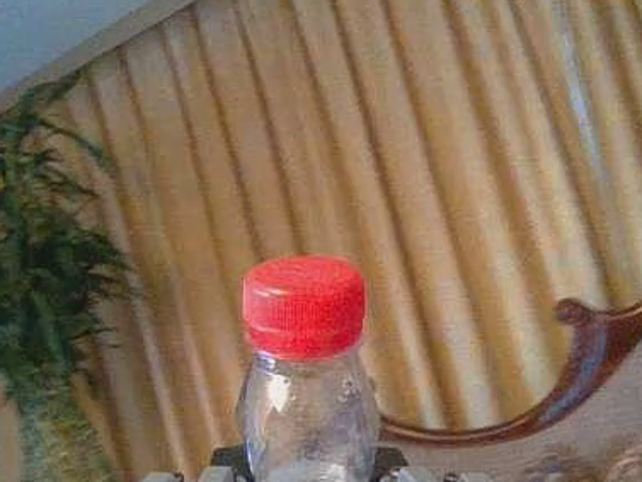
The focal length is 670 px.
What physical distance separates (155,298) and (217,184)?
0.528m

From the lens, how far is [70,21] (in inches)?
89.69

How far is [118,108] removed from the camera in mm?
2689

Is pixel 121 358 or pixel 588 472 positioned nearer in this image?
pixel 588 472

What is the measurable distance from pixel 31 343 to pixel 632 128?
188.0 cm

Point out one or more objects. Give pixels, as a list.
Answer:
- red cap (303, 307)

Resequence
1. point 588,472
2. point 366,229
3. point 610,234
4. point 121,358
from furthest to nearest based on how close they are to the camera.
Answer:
1. point 121,358
2. point 366,229
3. point 610,234
4. point 588,472

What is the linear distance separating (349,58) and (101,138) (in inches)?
42.84

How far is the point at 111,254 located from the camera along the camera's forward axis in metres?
2.141

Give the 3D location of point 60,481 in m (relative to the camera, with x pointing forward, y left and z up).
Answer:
(1.961, 0.815, -0.750)

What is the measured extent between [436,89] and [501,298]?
69.4 centimetres

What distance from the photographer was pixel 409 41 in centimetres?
223.3

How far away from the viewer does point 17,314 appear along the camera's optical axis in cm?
195.0

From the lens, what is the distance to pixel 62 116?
2728mm

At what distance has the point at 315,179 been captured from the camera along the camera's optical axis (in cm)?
236.0

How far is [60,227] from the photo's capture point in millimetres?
2108

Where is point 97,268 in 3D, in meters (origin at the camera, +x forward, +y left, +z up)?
(2.226, 0.762, -0.093)
